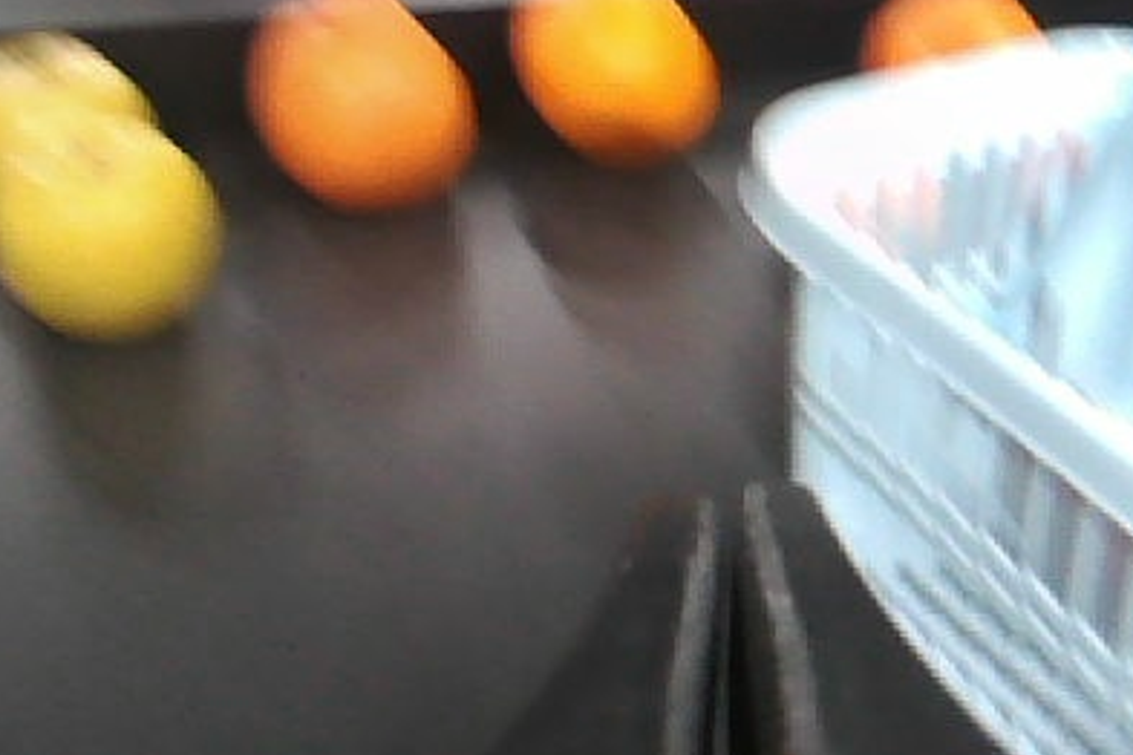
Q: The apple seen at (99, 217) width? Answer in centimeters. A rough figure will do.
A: About 9 centimeters.
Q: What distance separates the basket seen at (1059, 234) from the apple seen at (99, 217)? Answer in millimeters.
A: It comes to 365 millimeters.
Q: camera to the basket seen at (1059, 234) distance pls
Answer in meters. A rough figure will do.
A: Approximately 0.53 meters.
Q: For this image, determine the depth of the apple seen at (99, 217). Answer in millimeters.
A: The camera is 552 millimeters from the apple seen at (99, 217).
